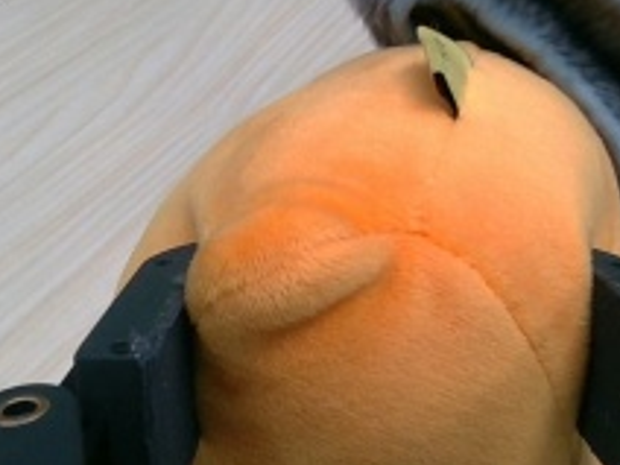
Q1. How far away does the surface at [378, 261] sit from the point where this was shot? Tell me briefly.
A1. The surface at [378, 261] sits about 7.6 centimeters away.

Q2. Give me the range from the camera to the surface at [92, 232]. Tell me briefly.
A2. Roughly 25.9 centimeters.

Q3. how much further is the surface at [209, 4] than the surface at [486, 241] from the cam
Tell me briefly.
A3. My estimate is 31.6 centimeters.

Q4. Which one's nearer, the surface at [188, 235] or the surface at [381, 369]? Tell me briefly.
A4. The surface at [381, 369] is the nearer one.

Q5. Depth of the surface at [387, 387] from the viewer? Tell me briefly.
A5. Roughly 7.4 centimeters from the viewpoint.

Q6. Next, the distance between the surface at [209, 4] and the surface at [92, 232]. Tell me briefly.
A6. Roughly 19.8 centimeters in a straight line.

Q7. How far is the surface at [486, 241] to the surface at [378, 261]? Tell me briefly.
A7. My estimate is 1.5 centimeters.

